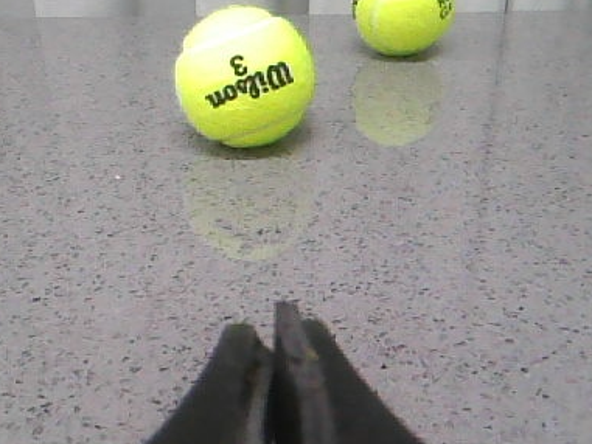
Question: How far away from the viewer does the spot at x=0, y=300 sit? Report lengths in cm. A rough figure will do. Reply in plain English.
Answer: About 27 centimeters from the camera.

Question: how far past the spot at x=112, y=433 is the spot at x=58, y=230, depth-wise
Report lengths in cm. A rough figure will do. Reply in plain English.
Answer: 11 centimeters, approximately.

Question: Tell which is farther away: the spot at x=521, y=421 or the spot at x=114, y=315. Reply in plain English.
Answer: I'd go with the spot at x=114, y=315.

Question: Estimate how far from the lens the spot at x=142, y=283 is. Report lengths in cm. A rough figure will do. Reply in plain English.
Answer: Roughly 28 centimeters.

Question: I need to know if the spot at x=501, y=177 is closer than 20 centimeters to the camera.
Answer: No

